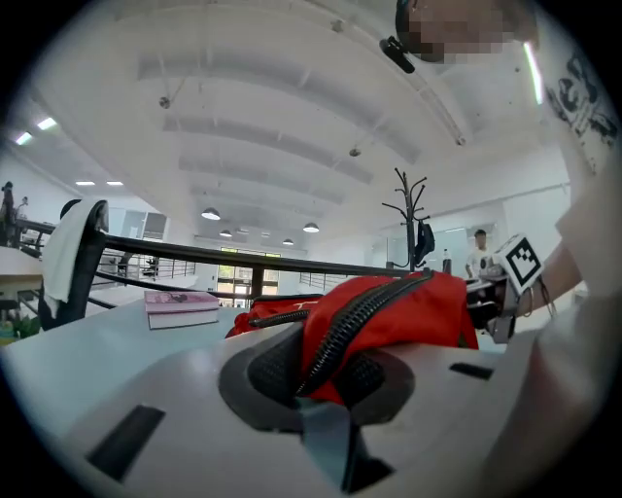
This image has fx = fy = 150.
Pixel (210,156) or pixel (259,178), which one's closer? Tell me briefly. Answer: Pixel (210,156) is closer.
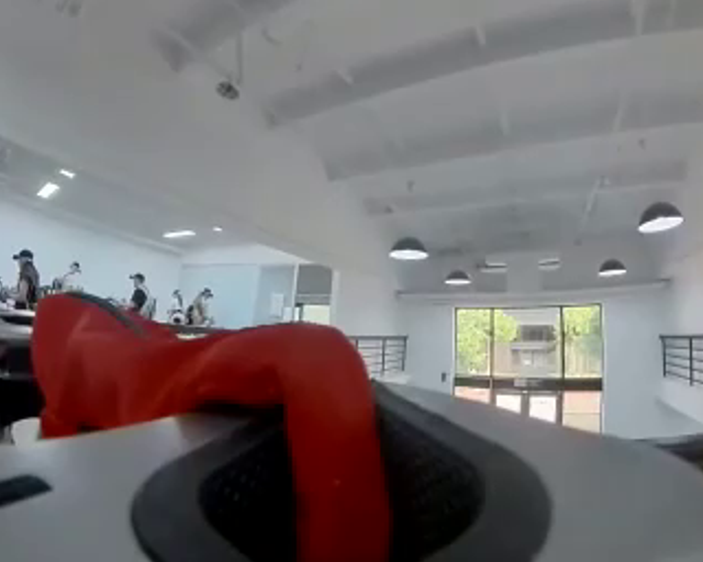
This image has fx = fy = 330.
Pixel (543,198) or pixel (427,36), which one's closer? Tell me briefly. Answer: Pixel (427,36) is closer.
